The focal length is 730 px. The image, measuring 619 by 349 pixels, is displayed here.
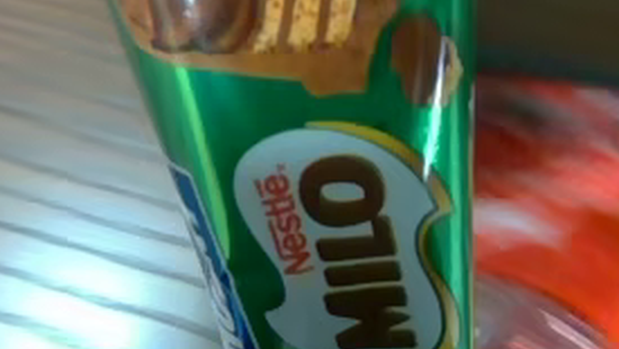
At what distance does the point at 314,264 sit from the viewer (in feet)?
0.208

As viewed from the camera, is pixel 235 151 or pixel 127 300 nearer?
pixel 235 151

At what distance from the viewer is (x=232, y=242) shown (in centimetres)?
6.3

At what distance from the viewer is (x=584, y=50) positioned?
0.658 ft

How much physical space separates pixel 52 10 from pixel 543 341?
15.4 centimetres

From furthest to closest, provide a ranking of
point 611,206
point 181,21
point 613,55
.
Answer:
point 613,55, point 611,206, point 181,21

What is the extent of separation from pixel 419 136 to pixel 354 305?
0.016 m

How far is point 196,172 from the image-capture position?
0.203 ft

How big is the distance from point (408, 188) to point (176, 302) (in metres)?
0.169

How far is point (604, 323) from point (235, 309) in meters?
0.125

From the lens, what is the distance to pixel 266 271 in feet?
0.210

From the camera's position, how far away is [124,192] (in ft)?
0.698

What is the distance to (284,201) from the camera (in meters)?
0.061

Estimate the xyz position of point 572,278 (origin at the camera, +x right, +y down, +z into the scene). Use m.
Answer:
(0.060, 0.024, 0.163)

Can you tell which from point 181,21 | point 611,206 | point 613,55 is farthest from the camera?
point 613,55

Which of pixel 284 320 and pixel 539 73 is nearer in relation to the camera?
pixel 284 320

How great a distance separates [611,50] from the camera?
200mm

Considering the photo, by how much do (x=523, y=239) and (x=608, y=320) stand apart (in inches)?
1.08

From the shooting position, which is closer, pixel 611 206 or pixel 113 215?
pixel 611 206

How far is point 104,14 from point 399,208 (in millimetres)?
161

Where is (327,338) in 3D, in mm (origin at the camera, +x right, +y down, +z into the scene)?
(2, 15, 66)

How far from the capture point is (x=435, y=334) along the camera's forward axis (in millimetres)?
67

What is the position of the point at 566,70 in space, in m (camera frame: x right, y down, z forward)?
(0.072, -0.029, 0.202)
